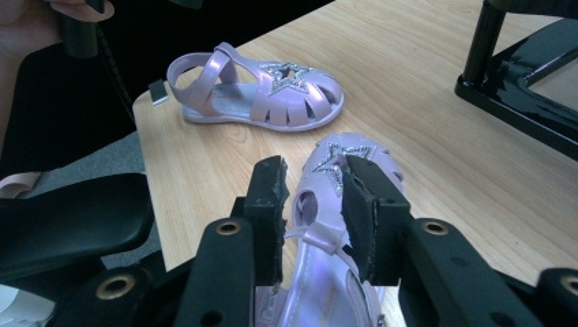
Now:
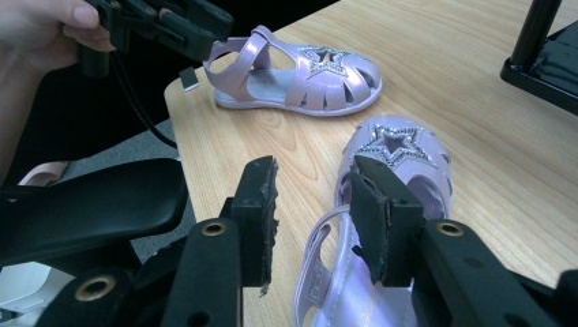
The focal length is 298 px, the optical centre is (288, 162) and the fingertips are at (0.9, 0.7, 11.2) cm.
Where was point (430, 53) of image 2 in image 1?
[391, 68]
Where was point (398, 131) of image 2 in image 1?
[352, 150]
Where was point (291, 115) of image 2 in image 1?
[257, 129]
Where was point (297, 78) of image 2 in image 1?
[260, 94]
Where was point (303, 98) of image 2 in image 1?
[267, 114]
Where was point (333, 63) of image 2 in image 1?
[294, 80]
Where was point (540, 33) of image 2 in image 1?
[486, 53]
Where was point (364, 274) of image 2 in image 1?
[319, 292]
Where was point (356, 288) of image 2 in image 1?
[311, 306]
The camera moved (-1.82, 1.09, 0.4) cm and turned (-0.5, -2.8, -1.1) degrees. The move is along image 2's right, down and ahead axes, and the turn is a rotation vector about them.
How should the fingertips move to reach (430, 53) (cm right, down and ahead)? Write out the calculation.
In image 1: (391, 68)
Lens distortion: small
With the camera's turn undone = (391, 68) rotated by (0.5, 2.8, 1.1) degrees = (410, 66)
Disparity in x = 410 − 430 = -20 px
Pixels from centre = 410 − 288 = 122 px
Depth = (focal length × move right − pixels from centre × move ahead) / disparity = (298 × (-1.82) − 122 × 0.4) / (-20) = (-542.36 − 48.8) / (-20) = -591.16 / (-20) = 29.6 cm
Right of the camera ≈ 14.2 cm
Down from the camera ≈ -11.0 cm
From the fingertips = (right, down, depth) − fingertips = (14.2, -11.0, 29.6) − (0.9, 0.7, 11.2) = (13.3, -11.7, 18.4) cm
Between the fingers? no
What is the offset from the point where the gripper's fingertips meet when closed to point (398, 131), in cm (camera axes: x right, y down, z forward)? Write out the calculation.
In image 1: (352, 150)
Lens distortion: small
With the camera's turn undone = (352, 150) rotated by (0.5, 2.8, 1.1) degrees = (368, 149)
Disparity in x = 368 − 398 = -30 px
Pixels from centre = 368 − 288 = 80 px
Depth = (focal length × move right − pixels from centre × move ahead) / disparity = (298 × (-1.82) − 80 × 0.4) / (-30) = (-542.36 − 32) / (-30) = -574.36 / (-30) = 19.1 cm
Right of the camera = (x − centre x) × depth / focal length = (398 − 288) × 19.1 / 298 = 7.1 cm
Down from the camera = (y − centre y) × depth / focal length = (131 − 162) × 19.1 / 298 = -2.0 cm
From the fingertips = (right, down, depth) − fingertips = (7.1, -2.0, 19.1) − (0.9, 0.7, 11.2) = (6.2, -2.7, 7.9) cm
Between the fingers? no
